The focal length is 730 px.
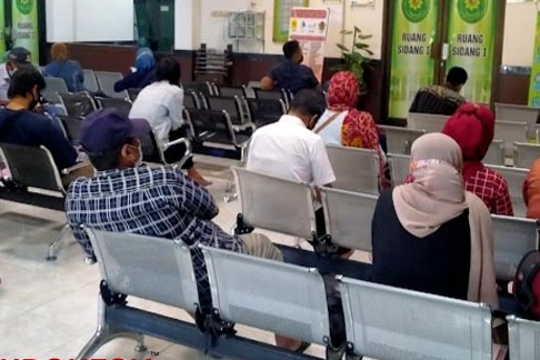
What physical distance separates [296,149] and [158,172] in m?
1.20

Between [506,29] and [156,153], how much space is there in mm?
5394

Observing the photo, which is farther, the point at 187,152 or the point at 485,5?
the point at 485,5

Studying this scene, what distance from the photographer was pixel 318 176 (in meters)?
3.72

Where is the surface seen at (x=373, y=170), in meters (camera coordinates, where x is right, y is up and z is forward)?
(0.60, 0.06, 4.25)

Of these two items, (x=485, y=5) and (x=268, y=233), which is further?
(x=485, y=5)

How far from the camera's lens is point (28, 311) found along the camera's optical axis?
3606mm

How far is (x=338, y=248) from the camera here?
353cm

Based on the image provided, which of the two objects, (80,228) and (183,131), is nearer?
(80,228)

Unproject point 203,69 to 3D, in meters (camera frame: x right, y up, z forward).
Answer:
(-1.01, 1.69, 11.04)

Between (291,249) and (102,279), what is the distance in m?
1.01

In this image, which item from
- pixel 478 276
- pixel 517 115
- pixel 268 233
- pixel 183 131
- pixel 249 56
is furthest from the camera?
pixel 249 56

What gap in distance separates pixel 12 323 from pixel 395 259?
1987 millimetres

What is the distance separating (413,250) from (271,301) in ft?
1.62

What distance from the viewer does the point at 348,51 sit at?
979cm

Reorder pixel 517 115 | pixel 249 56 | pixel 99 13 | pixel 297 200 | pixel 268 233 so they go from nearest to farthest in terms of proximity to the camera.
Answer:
1. pixel 297 200
2. pixel 268 233
3. pixel 517 115
4. pixel 249 56
5. pixel 99 13

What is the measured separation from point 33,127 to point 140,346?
68.9 inches

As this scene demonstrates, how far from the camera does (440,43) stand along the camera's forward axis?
945cm

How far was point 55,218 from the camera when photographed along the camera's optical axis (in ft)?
17.2

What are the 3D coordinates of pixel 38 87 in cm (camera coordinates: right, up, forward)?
(-140, 56, 437)

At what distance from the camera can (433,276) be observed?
91.3 inches

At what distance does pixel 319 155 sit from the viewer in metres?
3.71

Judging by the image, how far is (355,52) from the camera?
32.0ft
